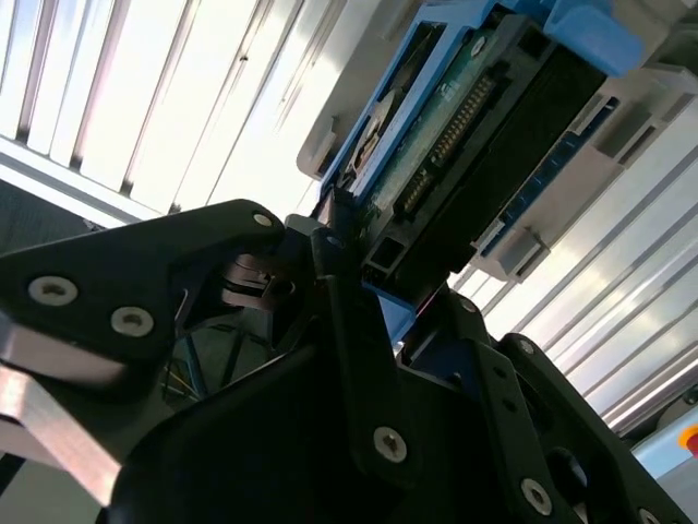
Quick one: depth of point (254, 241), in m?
The estimated depth of point (254, 241) from the camera is 0.106 m.

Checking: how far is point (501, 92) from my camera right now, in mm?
Looking through the camera, point (501, 92) is about 100 mm away.

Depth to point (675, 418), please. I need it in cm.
Seen from the camera, point (675, 418) lies at a depth of 42.2 cm.

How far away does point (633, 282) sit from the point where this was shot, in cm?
Point (633, 282) lies at roughly 37.9 cm from the camera.

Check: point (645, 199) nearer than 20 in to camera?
yes

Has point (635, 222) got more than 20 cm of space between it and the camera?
yes

